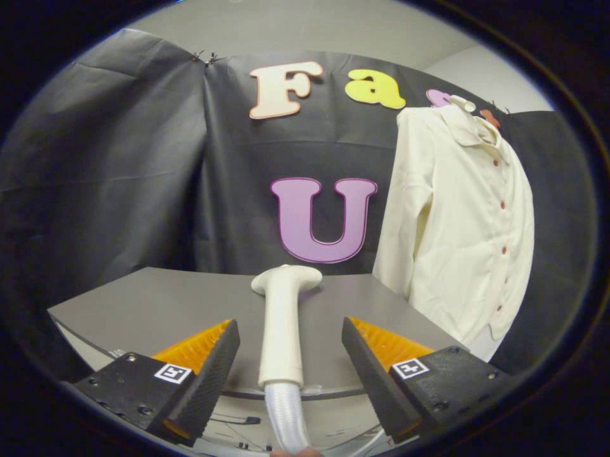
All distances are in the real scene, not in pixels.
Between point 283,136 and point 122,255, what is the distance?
23.48 inches

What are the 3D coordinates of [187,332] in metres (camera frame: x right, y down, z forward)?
(-0.123, 0.126, 0.167)

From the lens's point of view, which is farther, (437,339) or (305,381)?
(437,339)

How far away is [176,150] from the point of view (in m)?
0.460

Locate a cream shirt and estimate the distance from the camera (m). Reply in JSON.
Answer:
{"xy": [457, 222], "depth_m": 0.264}

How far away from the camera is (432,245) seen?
266 mm

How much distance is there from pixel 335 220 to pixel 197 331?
532 millimetres

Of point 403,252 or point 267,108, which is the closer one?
point 403,252

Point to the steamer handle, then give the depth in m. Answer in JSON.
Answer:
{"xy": [283, 327], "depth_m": 0.155}

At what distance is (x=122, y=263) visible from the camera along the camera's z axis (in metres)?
0.334

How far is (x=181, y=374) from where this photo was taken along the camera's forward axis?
0.182ft

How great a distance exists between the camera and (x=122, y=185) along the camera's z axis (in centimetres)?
33.8

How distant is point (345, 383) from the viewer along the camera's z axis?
0.374ft

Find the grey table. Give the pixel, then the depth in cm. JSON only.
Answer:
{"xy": [149, 304], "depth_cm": 21.3}

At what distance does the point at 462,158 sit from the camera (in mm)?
271

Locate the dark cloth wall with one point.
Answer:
[98, 190]

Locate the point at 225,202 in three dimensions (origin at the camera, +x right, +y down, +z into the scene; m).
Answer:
(-0.248, -0.097, 0.614)

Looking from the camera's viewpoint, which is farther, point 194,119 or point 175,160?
point 194,119

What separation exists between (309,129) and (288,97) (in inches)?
6.62

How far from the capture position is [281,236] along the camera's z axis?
0.657 metres

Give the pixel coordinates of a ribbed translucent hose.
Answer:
(286,416)

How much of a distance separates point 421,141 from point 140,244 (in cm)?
62.6
